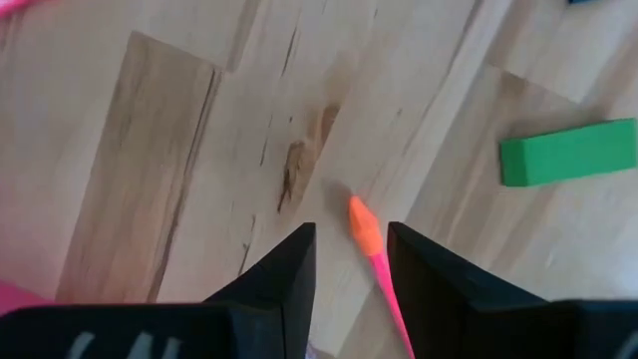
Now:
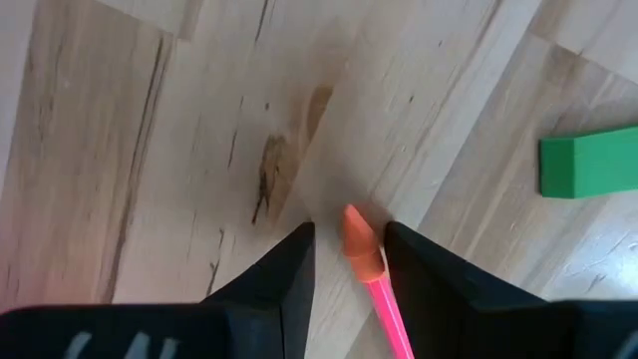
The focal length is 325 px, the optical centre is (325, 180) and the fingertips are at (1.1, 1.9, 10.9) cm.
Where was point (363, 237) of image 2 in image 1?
[366, 219]
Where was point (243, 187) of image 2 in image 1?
[271, 183]
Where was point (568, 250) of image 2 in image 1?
[529, 231]
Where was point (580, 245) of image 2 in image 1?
[538, 226]
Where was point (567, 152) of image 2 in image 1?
[520, 150]
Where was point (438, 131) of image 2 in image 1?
[421, 136]
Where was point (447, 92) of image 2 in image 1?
[426, 106]
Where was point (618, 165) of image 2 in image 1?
[559, 159]
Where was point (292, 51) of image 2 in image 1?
[310, 77]
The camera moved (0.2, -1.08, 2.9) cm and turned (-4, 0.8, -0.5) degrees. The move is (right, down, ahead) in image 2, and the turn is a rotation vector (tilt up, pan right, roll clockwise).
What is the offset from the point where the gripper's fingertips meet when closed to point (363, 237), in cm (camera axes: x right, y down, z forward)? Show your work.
Match in image 1: (366, 219)
Lens distortion: small
With the camera's turn undone = (366, 219) rotated by (4, -0.8, 0.5) degrees = (361, 196)
Parallax in y = 196 - 237 = -41 px
Pixels from centre = 196 - 180 = 16 px
Depth = (focal length * move down - pixels from centre * move ahead) / parallax = (325 * (-1.08) - 16 * 2.9) / (-41) = (-351 - 46.4) / (-41) = -397.4 / (-41) = 9.7 cm
Right of the camera = (x - centre x) * depth / focal length = (363 - 325) * 9.7 / 325 = 1.1 cm
Down from the camera = (y - centre y) * depth / focal length = (237 - 180) * 9.7 / 325 = 1.7 cm
From the fingertips = (right, down, depth) - fingertips = (1.1, 1.7, 9.7) - (1.1, 1.9, 10.9) = (0.0, -0.2, -1.2) cm
Between the fingers? yes
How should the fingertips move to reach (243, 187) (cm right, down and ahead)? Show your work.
Match in image 1: (271, 183)
Lens distortion: small
With the camera's turn undone = (271, 183) rotated by (4, -0.8, 0.5) degrees = (266, 160)
Parallax in y = 160 - 187 = -27 px
Pixels from centre = 160 - 180 = -20 px
Depth = (focal length * move down - pixels from centre * move ahead) / parallax = (325 * (-1.08) - (-20) * 2.9) / (-27) = (-351 - (-58)) / (-27) = -293 / (-27) = 10.9 cm
Right of the camera = (x - centre x) * depth / focal length = (243 - 325) * 10.9 / 325 = -2.8 cm
Down from the camera = (y - centre y) * depth / focal length = (187 - 180) * 10.9 / 325 = 0.2 cm
From the fingertips = (right, down, depth) - fingertips = (-2.8, 0.2, 10.9) - (1.1, 1.9, 10.9) = (-3.9, -1.7, 0.0) cm
Between the fingers? maybe
